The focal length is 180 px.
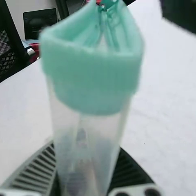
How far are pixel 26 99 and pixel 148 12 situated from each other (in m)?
0.40

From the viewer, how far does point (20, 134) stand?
27.2cm

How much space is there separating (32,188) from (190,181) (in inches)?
7.53

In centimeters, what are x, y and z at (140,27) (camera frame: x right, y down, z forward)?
(10.2, -17.2, 45.7)

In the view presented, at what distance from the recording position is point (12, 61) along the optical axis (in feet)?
2.29

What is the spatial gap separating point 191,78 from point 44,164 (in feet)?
0.98

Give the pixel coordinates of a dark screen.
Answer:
(39, 22)

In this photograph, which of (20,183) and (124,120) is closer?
(20,183)

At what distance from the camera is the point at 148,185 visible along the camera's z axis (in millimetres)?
81

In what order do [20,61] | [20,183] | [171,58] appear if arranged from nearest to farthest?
[20,183]
[171,58]
[20,61]

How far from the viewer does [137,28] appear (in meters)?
0.45

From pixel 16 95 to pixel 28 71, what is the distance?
0.229 feet

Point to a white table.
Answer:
[177, 102]

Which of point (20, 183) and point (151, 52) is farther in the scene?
point (151, 52)

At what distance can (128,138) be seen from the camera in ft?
0.84

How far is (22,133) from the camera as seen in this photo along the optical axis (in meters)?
0.27

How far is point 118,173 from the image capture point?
0.09 meters

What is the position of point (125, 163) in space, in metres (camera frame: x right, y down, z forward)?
(0.014, 0.033, 0.094)

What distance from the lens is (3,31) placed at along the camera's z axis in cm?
61.2

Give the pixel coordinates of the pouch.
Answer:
(89,94)
